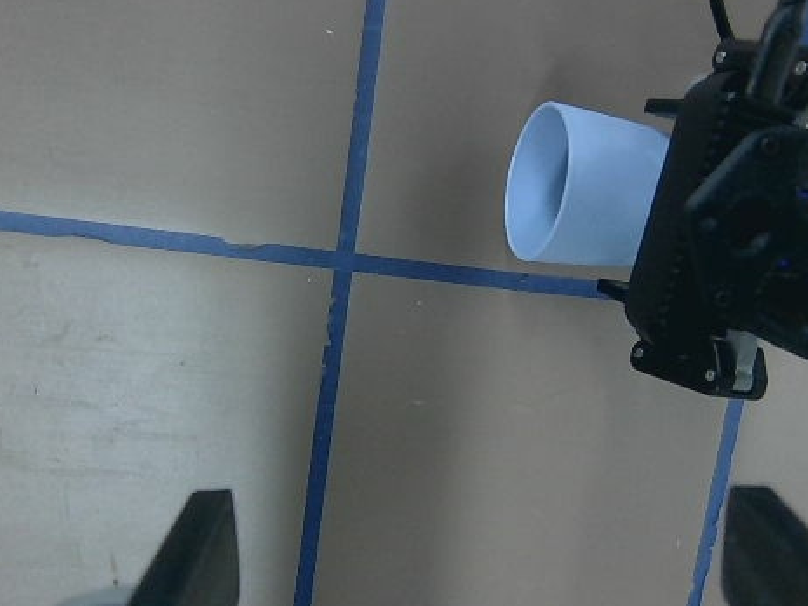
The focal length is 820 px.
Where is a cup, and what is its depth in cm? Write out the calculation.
Pixel: (579, 181)
Endpoints: (560, 264), (599, 114)
Span in the image = sqrt((599 - 560)^2 + (264 - 114)^2) = 155 px
Actual span: about 7.2 cm
Distance = focal length * actual span / span in the image = 820 * 7.2 / 155 = 38.1 cm
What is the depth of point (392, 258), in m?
0.436
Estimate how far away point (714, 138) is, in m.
0.275
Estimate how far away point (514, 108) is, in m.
0.433
